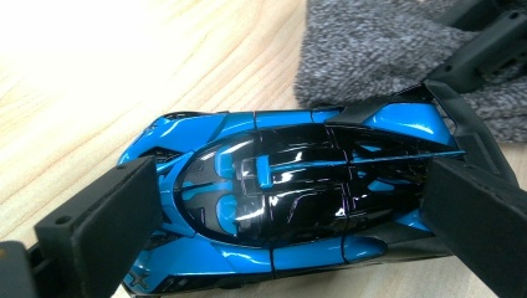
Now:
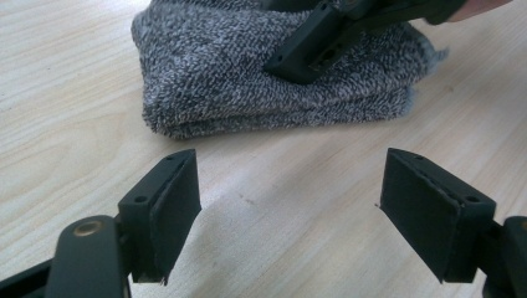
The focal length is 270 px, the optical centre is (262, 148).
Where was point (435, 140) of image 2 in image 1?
out of view
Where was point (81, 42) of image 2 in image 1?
out of view
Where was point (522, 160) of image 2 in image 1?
out of view
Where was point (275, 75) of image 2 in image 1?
moved
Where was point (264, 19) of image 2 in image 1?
moved
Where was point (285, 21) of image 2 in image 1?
moved
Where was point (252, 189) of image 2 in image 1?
out of view
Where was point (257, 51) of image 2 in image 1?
moved
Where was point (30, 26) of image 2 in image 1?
out of view
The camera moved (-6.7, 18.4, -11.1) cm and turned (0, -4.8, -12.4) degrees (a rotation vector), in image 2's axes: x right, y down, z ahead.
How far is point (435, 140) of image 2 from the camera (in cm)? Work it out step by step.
Match in image 1: out of view, so can't triangulate
Estimated depth ≈ 15.1 cm
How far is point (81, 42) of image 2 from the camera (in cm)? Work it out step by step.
Match in image 1: out of view, so can't triangulate
Estimated depth ≈ 16.4 cm
